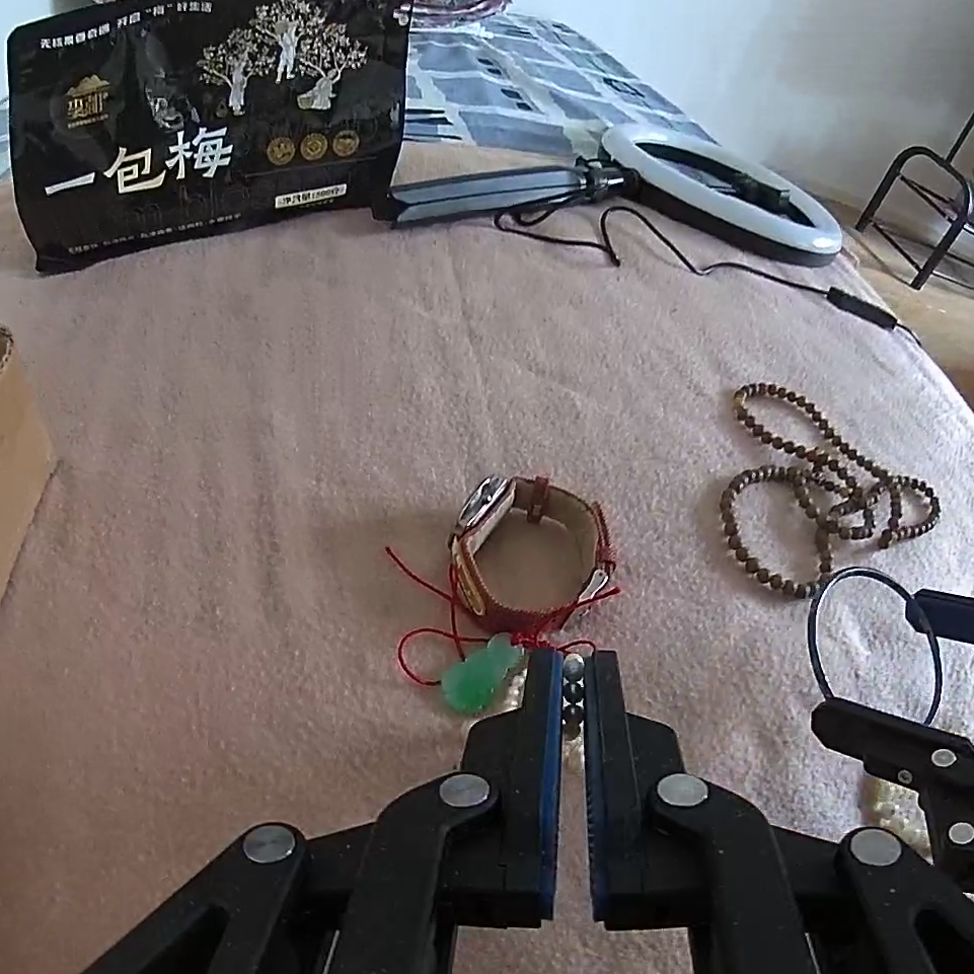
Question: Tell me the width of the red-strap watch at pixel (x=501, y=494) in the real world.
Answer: The red-strap watch at pixel (x=501, y=494): about 5.7 centimetres.

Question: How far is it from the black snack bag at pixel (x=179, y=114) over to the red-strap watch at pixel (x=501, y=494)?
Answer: Straight line: 27.5 centimetres.

